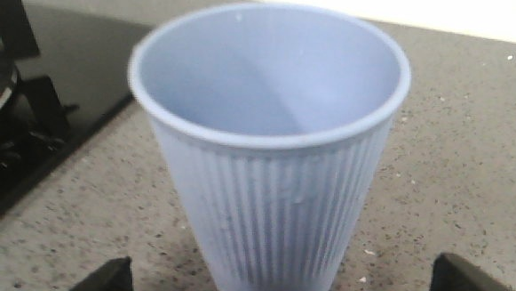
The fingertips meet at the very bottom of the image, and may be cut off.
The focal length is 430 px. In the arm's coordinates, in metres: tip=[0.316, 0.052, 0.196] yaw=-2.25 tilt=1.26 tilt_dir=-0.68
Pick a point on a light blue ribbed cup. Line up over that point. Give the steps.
Light blue ribbed cup: pixel (271, 101)
Going straight down, the gripper lands: below the picture
Offset right in the picture ≈ -0.006 m
Offset up in the picture ≈ 0.084 m
Picture right, in the arm's axes = (cos(yaw), sin(yaw)) = (cos(-2.25), sin(-2.25)) = (-0.628, -0.778)
Picture up, in the arm's axes = (-sin(yaw), cos(yaw)) = (0.778, -0.628)
Move = offset right × picture right + offset up × picture up = -0.006 × (-0.628, -0.778) + 0.084 × (0.778, -0.628) = (0.069, -0.048) m
Target = tip + move = (0.316, 0.052) + (0.069, -0.048) = (0.385, 0.004) m
Distance to move = √(0.069² + (-0.048)²) = 0.084 m
Lined up to begin with (within 0.02 m)? 0.084 ≥ 0.02, so no
